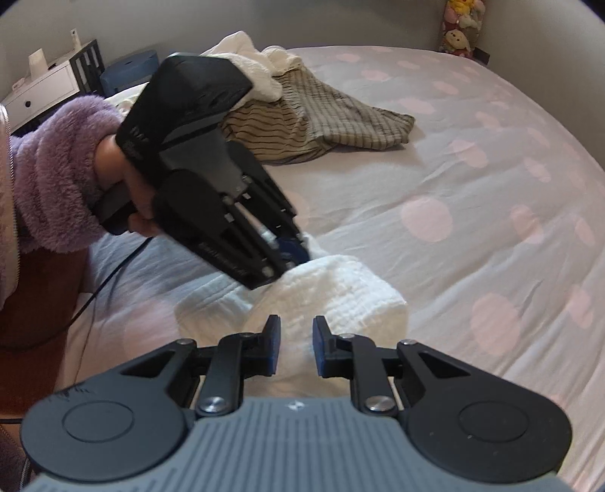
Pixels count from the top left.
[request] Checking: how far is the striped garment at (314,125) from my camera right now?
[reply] 387 mm
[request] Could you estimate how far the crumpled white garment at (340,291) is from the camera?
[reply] 169 mm
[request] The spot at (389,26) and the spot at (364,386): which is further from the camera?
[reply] The spot at (389,26)
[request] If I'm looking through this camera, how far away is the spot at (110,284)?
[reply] 282 mm
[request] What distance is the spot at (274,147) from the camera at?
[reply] 370 mm
